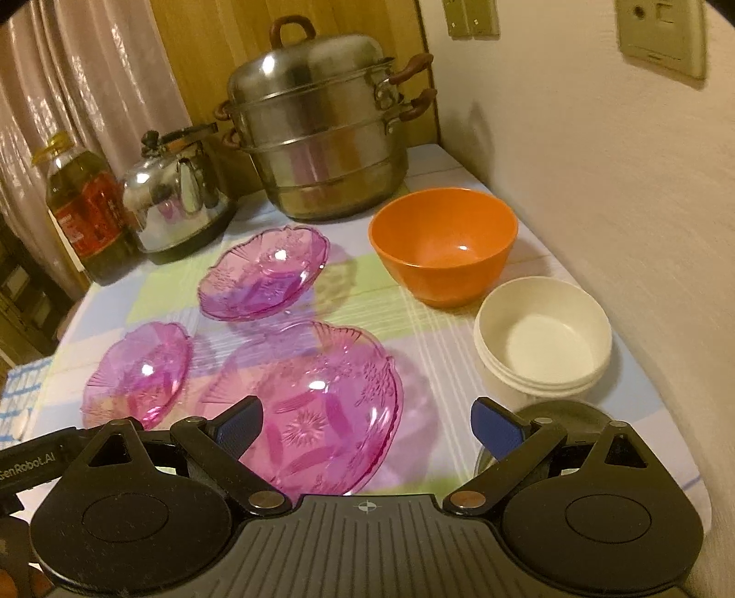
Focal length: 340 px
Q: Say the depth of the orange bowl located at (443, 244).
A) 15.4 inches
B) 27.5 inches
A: A) 15.4 inches
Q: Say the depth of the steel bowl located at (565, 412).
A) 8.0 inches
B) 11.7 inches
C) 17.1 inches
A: A) 8.0 inches
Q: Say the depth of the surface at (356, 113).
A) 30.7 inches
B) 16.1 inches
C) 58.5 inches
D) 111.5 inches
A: B) 16.1 inches
